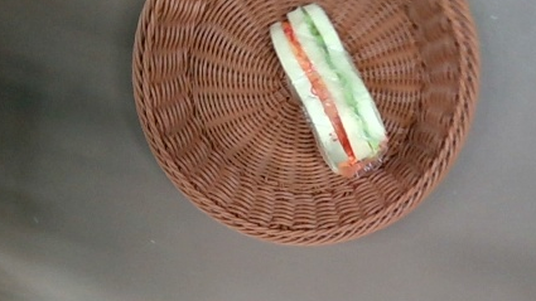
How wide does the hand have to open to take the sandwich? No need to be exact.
2 inches

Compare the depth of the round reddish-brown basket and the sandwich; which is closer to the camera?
the sandwich

